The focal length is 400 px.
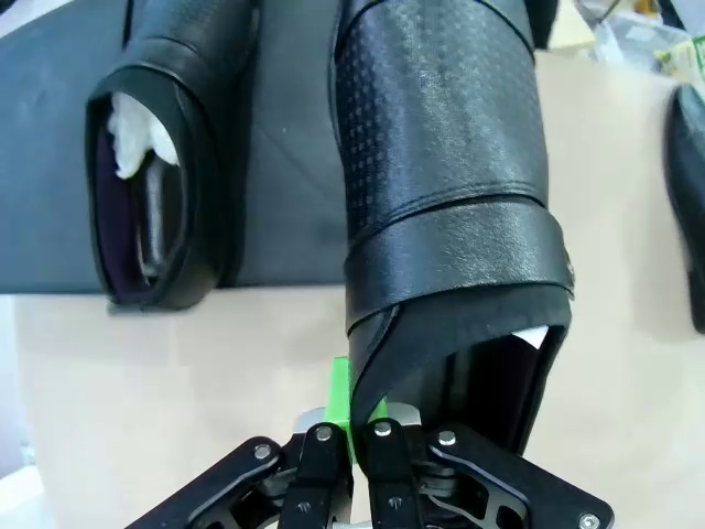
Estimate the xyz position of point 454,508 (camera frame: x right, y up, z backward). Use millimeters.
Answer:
(27, -65, -95)

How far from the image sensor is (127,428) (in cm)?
33.1

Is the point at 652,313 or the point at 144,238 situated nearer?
the point at 144,238

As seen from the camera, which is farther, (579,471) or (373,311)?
(579,471)

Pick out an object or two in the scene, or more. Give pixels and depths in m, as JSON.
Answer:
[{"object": "matte-black stand", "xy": [275, 186], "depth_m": 0.257}, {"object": "strapped shoe", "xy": [441, 198], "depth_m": 0.096}]

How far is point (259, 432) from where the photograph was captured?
1.070 feet

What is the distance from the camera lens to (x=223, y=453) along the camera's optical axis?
32.7 cm

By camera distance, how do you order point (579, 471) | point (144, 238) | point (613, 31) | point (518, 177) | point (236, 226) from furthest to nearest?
point (613, 31)
point (579, 471)
point (236, 226)
point (144, 238)
point (518, 177)

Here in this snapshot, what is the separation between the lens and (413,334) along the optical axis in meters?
0.094

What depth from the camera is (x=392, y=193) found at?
0.331 ft

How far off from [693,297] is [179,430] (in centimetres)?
53.4

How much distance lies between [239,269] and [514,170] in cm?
21.1

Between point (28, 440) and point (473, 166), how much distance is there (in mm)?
540

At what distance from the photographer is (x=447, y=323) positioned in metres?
0.092

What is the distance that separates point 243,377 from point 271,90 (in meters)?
0.231

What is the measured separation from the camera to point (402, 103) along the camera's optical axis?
10.2 cm

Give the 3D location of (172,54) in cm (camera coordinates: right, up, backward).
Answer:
(-8.8, 10.4, -15.8)

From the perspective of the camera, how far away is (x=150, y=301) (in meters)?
0.175
